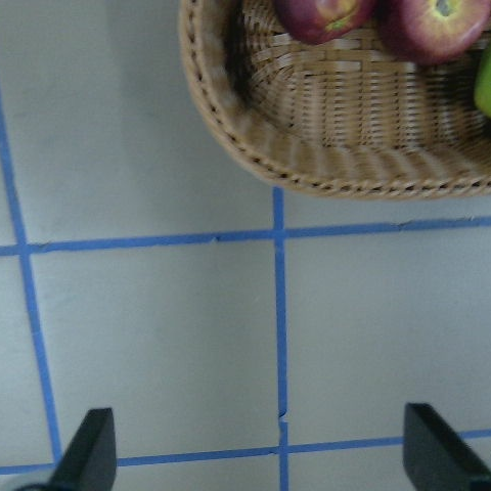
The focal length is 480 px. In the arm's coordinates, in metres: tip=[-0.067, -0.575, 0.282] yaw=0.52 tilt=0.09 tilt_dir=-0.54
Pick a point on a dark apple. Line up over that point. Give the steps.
Dark apple: at (425, 31)
Where the gripper would land: (220, 249)
Error right in the picture: about 0.149 m
Error up in the picture: about 0.173 m
Picture right, in the arm's axes = (cos(yaw), sin(yaw)) = (cos(0.52), sin(0.52)) = (0.868, 0.497)
Picture up, in the arm's axes = (-sin(yaw), cos(yaw)) = (-0.497, 0.868)
Move = error right * picture right + error up * picture up = 0.149 * (0.868, 0.497) + 0.173 * (-0.497, 0.868) = (0.043, 0.224) m
Goal = tip + move = (-0.067, -0.575) + (0.043, 0.224) = (-0.024, -0.351) m
Distance to move = sqrt(0.043^2 + 0.224^2) = 0.228 m
Already lined up (within 0.02 m)? 0.228 >= 0.02, so no
